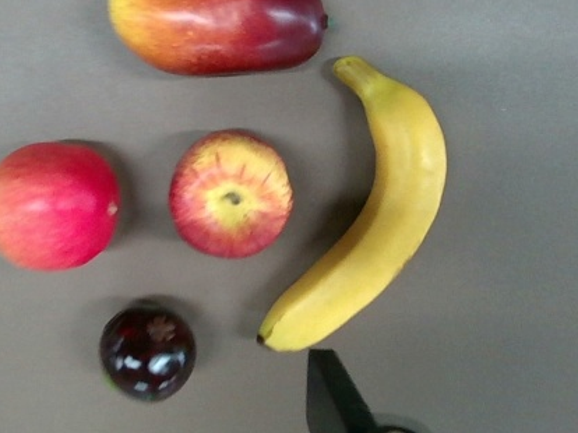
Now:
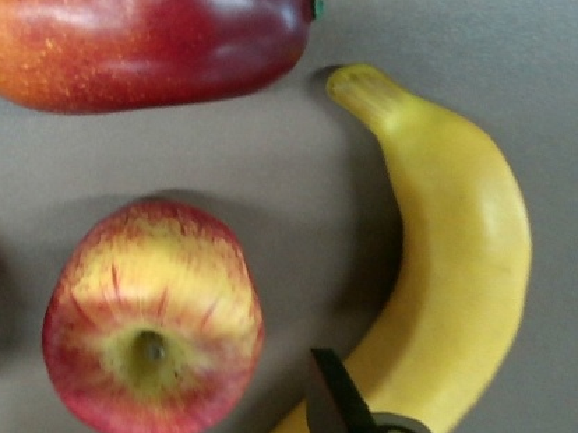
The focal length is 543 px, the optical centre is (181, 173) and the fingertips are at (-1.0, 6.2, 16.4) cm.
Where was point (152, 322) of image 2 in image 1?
[236, 182]
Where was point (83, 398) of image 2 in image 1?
[194, 225]
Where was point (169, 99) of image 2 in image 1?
[248, 67]
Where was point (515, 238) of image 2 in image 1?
[437, 155]
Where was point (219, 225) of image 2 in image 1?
[268, 144]
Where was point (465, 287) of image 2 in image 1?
[408, 183]
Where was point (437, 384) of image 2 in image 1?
[390, 241]
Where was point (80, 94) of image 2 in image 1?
[201, 61]
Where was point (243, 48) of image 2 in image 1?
[289, 41]
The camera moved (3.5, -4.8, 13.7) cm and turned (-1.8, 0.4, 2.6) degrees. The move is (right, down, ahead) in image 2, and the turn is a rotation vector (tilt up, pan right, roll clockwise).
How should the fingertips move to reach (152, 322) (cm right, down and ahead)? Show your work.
In image 1: (236, 182)
Lens distortion: small
With the camera's turn undone = (236, 182) rotated by (1.8, -0.4, -2.6) degrees = (232, 163)
Parallax in y = 163 - 322 = -159 px
Pixels from centre = 163 - 173 = -10 px
Depth = (focal length * move down - pixels from centre * move ahead) / parallax = (543 * (-4.8) - (-10) * 13.7) / (-159) = (-2606.4 - (-137)) / (-159) = -2469.4 / (-159) = 15.5 cm
Right of the camera = (x - centre x) * depth / focal length = (152 - 181) * 15.5 / 543 = -0.8 cm
Down from the camera = (y - centre y) * depth / focal length = (322 - 173) * 15.5 / 543 = 4.3 cm
Offset = (right, down, depth) - fingertips = (-0.8, 4.3, 15.5) - (-1.0, 6.2, 16.4) = (0.2, -1.9, -0.9) cm
Would the fingertips close on that exact spot? no
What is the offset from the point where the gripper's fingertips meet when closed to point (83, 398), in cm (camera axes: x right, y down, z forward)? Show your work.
In image 1: (194, 225)
Lens distortion: small
With the camera's turn undone = (194, 225) rotated by (1.8, -0.4, -2.6) degrees = (192, 207)
Parallax in y = 207 - 398 = -191 px
Pixels from centre = 207 - 173 = 34 px
Depth = (focal length * move down - pixels from centre * move ahead) / parallax = (543 * (-4.8) - 34 * 13.7) / (-191) = (-2606.4 - 465.8) / (-191) = -3072.2 / (-191) = 16.1 cm
Right of the camera = (x - centre x) * depth / focal length = (83 - 181) * 16.1 / 543 = -2.9 cm
Down from the camera = (y - centre y) * depth / focal length = (398 - 173) * 16.1 / 543 = 6.7 cm
Offset = (right, down, depth) - fingertips = (-2.9, 6.7, 16.1) - (-1.0, 6.2, 16.4) = (-1.9, 0.5, -0.3) cm
Would the fingertips close on that exact spot? yes
